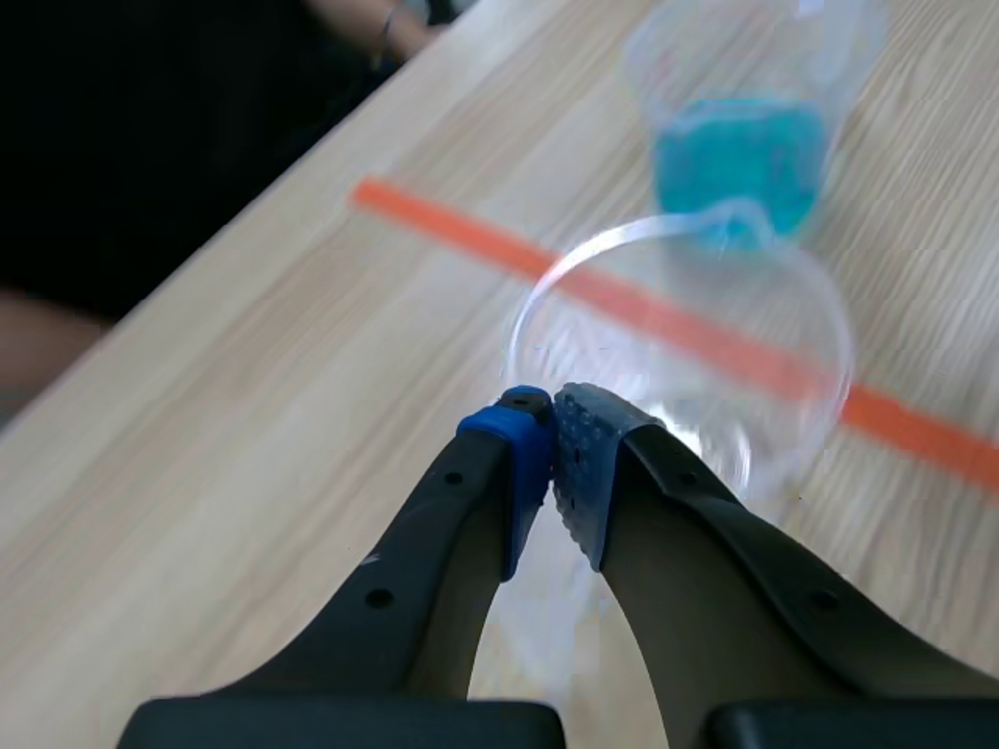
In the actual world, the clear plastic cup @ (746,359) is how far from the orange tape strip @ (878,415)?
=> 5.4 cm
